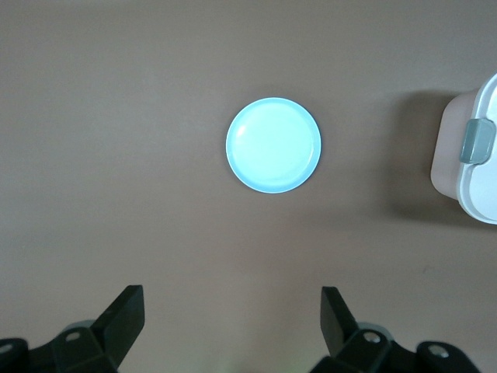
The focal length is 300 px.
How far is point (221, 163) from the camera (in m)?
0.62
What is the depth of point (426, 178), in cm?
60.1
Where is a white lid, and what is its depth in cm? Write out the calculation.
Position in the image: (477, 190)
Opposite edges: (477, 95), (477, 218)
Size in the image = 218 − 95 = 123 px
True size ≈ 18.5 cm
Depth = focal length × true size ÷ size in the image = 300 × 18.5 ÷ 123 = 45.1 cm
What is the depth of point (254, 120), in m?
0.59
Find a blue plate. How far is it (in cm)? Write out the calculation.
Position in the image: (273, 139)
Opposite edges: (273, 98), (273, 193)
Size in the image = 193 − 98 = 95 px
True size ≈ 18.6 cm
Depth = focal length × true size ÷ size in the image = 300 × 18.6 ÷ 95 = 58.7 cm
